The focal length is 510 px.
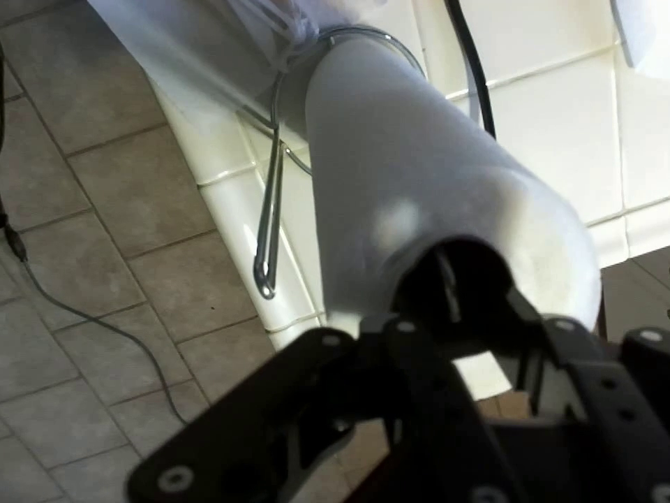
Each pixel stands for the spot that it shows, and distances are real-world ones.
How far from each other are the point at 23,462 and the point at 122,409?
15.35 inches

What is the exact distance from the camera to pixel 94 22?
1.18 metres

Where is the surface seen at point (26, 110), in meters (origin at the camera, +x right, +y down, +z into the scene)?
(-0.726, -0.332, 1.245)

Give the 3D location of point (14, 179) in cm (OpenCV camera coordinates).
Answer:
(-79.6, -17.8, 131.4)

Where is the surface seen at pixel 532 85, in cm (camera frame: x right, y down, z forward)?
(16.2, -13.6, 41.2)

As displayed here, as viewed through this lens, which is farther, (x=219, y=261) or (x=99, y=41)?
(x=219, y=261)

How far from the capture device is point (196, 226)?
4.602 ft

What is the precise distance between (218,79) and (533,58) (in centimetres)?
24.7

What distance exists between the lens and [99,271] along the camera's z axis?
1439 millimetres

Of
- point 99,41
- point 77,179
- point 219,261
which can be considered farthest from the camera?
point 219,261

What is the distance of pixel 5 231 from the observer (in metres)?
1.37

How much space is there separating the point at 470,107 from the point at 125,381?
1498 mm

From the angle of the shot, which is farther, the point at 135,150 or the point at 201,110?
the point at 135,150

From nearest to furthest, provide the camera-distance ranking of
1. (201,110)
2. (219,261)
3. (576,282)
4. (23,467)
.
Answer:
(576,282) < (201,110) < (219,261) < (23,467)

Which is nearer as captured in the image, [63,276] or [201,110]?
[201,110]

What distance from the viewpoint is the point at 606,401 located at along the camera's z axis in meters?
0.09

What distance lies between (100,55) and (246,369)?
95.7 cm

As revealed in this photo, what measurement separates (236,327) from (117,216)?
1.502 ft

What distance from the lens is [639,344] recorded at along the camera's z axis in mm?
122

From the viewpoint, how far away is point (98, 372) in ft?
5.19

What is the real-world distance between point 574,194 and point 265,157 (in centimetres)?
27.8

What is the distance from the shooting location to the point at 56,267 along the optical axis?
4.670 feet

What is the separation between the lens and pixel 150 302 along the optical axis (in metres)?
1.49
